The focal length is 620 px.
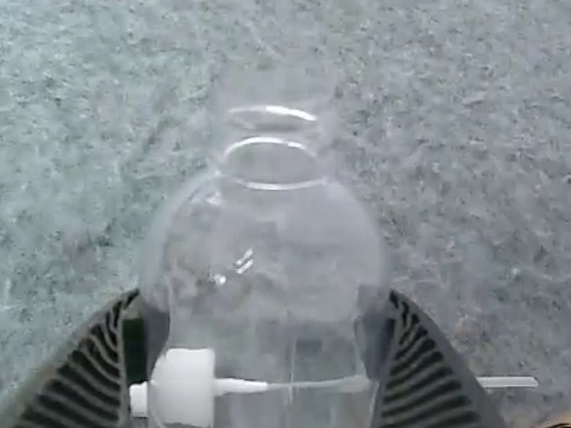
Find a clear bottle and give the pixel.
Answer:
(257, 243)

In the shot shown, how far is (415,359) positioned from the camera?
10.8cm

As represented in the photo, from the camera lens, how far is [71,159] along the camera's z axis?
24.4 cm

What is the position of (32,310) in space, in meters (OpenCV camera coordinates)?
(-0.085, 0.032, 0.213)

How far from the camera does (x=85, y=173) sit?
0.242 m

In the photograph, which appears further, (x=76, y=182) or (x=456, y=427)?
(x=76, y=182)

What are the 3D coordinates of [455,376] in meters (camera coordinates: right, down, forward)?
(0.027, 0.026, 0.102)

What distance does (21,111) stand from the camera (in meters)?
0.252

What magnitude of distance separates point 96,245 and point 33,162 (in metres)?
0.044

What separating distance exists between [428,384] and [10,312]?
16.0cm

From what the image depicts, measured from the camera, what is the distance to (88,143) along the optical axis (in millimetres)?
249

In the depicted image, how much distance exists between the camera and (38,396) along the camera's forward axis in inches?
3.64

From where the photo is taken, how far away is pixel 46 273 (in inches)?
8.65

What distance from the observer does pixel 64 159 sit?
0.799ft

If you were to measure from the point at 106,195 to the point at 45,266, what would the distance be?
0.034m

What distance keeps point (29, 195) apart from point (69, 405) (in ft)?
0.517
